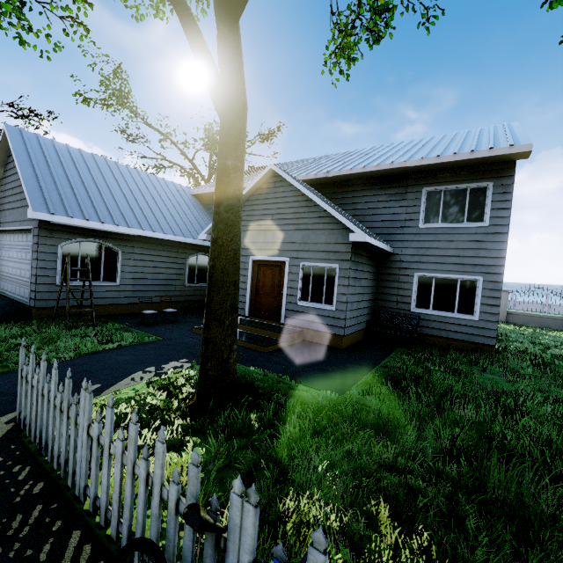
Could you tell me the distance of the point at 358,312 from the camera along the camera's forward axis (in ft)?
30.5

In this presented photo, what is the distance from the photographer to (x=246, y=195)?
10453 mm

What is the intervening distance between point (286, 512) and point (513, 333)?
15503 millimetres

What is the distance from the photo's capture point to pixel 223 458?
3.34m

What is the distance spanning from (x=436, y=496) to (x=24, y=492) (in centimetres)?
408

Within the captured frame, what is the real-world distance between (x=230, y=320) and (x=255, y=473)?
206 centimetres

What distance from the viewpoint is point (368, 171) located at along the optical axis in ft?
34.4

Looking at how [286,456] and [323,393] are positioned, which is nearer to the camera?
[286,456]

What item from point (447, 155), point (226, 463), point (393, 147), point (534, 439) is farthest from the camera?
point (393, 147)

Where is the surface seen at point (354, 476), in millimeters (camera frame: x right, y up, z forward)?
(817, -2193, 3168)

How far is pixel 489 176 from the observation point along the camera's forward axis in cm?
891

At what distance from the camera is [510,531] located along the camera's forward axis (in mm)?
2574

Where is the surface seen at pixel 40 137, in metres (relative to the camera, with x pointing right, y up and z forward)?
(-9.15, 5.45, 10.66)

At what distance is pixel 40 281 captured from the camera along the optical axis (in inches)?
349

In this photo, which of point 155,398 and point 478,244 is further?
point 478,244

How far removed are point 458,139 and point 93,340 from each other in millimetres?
14853

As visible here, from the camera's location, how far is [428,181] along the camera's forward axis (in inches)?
389

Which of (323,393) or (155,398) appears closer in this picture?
(155,398)

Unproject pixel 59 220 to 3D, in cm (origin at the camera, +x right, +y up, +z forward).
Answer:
(-689, 190, 873)

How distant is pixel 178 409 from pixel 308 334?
533cm

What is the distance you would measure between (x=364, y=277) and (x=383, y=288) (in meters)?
1.65

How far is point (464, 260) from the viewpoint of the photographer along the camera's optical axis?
9258mm

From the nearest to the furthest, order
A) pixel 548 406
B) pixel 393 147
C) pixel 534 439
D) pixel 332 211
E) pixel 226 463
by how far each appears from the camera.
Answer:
pixel 226 463 → pixel 534 439 → pixel 548 406 → pixel 332 211 → pixel 393 147
